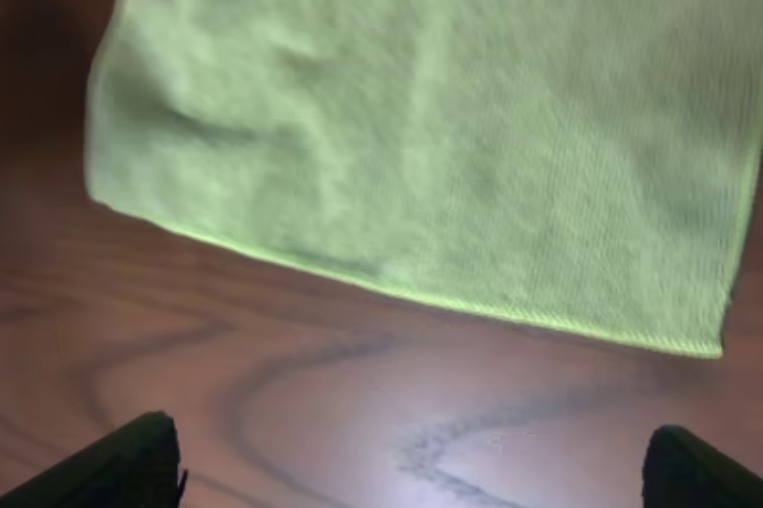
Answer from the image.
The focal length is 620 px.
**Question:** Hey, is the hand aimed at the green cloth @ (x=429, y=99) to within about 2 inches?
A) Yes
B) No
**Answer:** A) Yes

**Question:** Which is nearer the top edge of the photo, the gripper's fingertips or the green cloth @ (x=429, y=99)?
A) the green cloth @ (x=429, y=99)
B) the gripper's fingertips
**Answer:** A) the green cloth @ (x=429, y=99)

